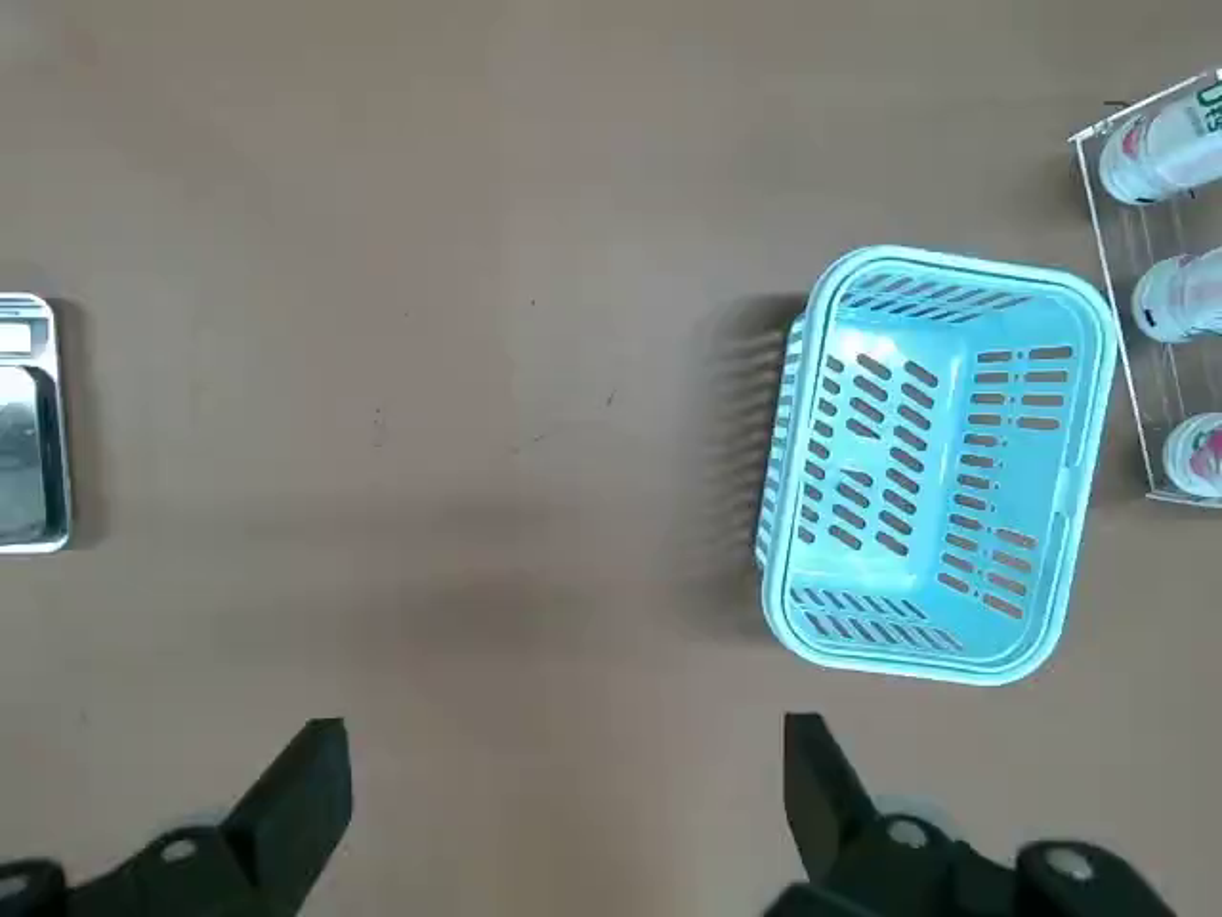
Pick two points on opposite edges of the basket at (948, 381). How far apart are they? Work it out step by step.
True size ~ 27.2 cm
Edges: (897, 673), (966, 259)
Apparent size = sqrt((966 - 897)**2 + (673 - 259)**2) = 420 px
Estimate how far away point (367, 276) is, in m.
0.60
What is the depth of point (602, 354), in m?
0.61
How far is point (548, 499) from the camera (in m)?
0.62
